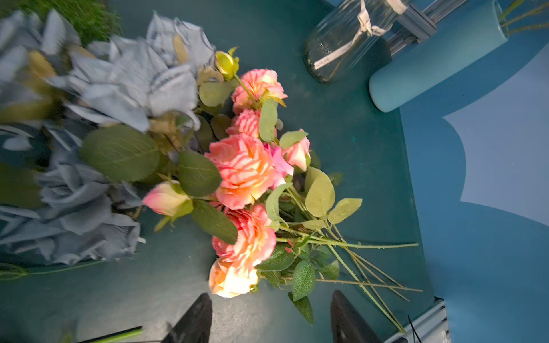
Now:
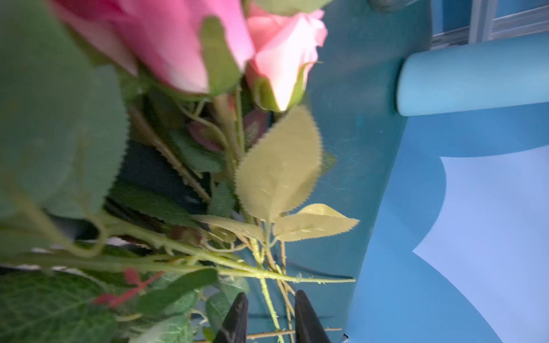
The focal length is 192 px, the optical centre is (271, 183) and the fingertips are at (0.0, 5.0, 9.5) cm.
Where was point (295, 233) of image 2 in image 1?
[339, 217]
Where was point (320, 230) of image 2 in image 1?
[349, 210]
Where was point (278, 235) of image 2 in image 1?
[331, 221]
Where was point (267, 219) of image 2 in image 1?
[323, 215]
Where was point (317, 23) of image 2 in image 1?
[304, 140]
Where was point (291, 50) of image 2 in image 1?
[299, 153]
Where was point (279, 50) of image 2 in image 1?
[296, 156]
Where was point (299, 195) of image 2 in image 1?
[331, 200]
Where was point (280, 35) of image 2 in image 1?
[294, 152]
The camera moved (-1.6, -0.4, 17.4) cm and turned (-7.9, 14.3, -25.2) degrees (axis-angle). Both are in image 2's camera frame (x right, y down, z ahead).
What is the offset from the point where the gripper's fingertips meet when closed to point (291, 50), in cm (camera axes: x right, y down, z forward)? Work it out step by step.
Match in image 1: (299, 153)
Lens distortion: small
With the camera's turn undone = (299, 153) rotated by (7.9, -14.3, 25.2) degrees = (269, 131)
Shift in y = 131 − 50 = 81 px
Pixels from centre = 131 − 183 = -52 px
Depth = (focal length × move down − pixels from centre × move ahead) / shift = (192 × (-0.4) − (-52) × 17.4) / 81 = (-76.8 − (-904.8)) / 81 = 828 / 81 = 10.2 cm
Right of the camera ≈ 1.1 cm
Down from the camera ≈ -6.6 cm
From the fingertips = (right, down, depth) − fingertips = (1.1, -6.6, 10.2) − (0.0, 5.0, 9.5) = (1.1, -11.6, 0.7) cm
Is that point where the fingertips would close? no
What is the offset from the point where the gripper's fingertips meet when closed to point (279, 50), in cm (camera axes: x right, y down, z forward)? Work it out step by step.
Match in image 1: (296, 156)
Lens distortion: small
With the camera's turn undone = (296, 156) rotated by (7.9, -14.3, 25.2) degrees = (265, 133)
Shift in y = 133 − 50 = 83 px
Pixels from centre = 133 − 183 = -50 px
Depth = (focal length × move down − pixels from centre × move ahead) / shift = (192 × (-0.4) − (-50) × 17.4) / 83 = (-76.8 − (-870)) / 83 = 793.2 / 83 = 9.6 cm
Right of the camera ≈ 0.4 cm
Down from the camera ≈ -6.2 cm
From the fingertips = (right, down, depth) − fingertips = (0.4, -6.2, 9.6) − (0.0, 5.0, 9.5) = (0.4, -11.2, 0.1) cm
Is that point where the fingertips would close? no
